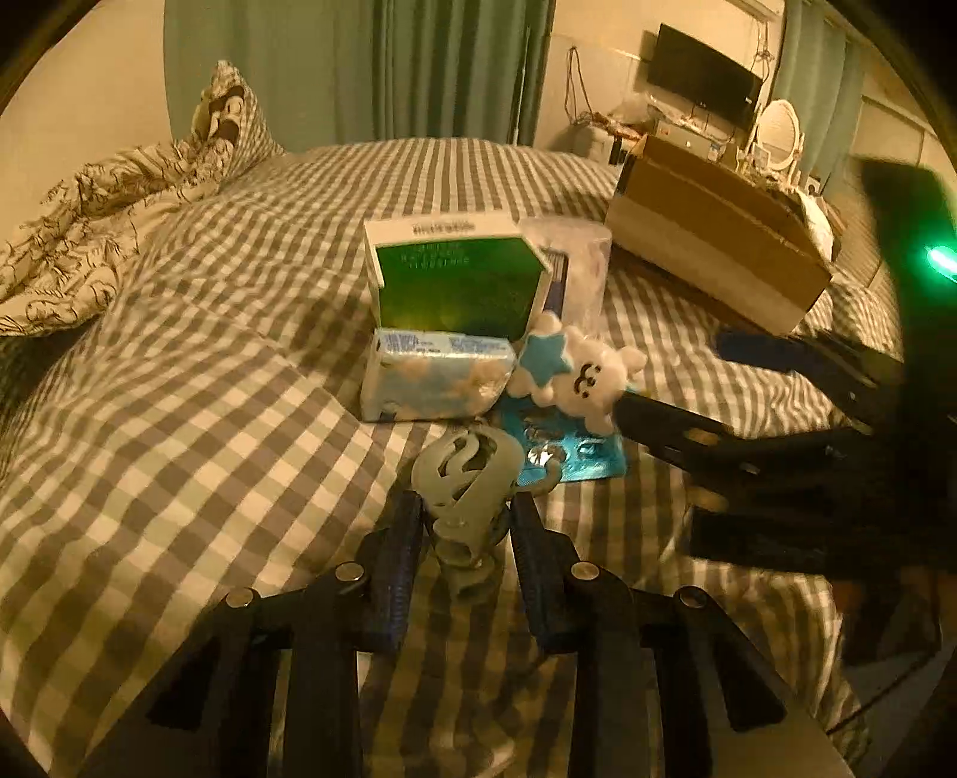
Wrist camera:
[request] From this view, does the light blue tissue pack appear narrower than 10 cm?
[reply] yes
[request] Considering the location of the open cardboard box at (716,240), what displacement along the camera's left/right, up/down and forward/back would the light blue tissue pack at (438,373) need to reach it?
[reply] right by 22 cm / up by 12 cm / forward by 6 cm
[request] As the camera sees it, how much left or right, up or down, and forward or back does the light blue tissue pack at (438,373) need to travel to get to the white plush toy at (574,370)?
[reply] right by 7 cm / up by 0 cm / forward by 1 cm
